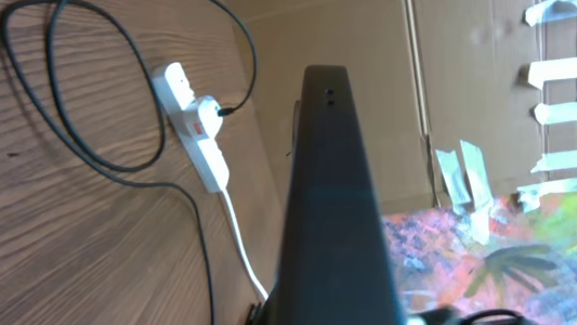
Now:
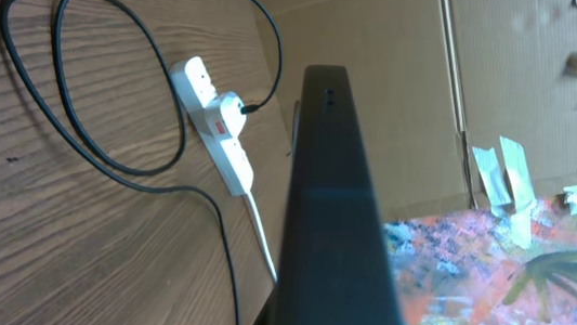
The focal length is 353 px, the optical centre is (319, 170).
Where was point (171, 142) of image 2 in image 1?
[152, 142]
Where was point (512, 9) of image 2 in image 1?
[470, 23]
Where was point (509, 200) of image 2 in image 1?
[469, 199]
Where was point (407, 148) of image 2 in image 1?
[375, 150]
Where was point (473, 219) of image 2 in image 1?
[437, 217]
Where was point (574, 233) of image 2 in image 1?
[527, 229]
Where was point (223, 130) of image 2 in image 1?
[200, 131]
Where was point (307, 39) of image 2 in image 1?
[282, 45]
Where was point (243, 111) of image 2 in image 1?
[219, 113]
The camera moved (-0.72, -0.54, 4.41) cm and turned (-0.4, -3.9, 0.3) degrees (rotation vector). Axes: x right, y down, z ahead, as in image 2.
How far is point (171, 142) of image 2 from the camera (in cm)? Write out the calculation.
Match in image 1: (152, 142)
Lens distortion: small
With the camera's turn undone = (152, 142) rotated by (0.4, 3.9, -0.3) degrees = (180, 141)
Shift in x = 180 - 171 = 9 px, too small to triangulate
Depth by eye ≈ 41.0 cm
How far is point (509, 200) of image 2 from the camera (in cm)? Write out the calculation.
Match in image 1: (469, 199)
Lens distortion: small
With the camera's turn undone = (469, 199) rotated by (0.4, 3.9, -0.3) degrees = (498, 197)
Shift in x = 498 - 509 = -11 px
Pixels from centre = 498 - 319 = 179 px
Depth = (focal length × move right - pixels from centre × move ahead) / shift = (353 × (-0.72) - 179 × 4.41) / (-11) = (-254.16 - 789.39) / (-11) = -1043.55 / (-11) = 94.9 cm
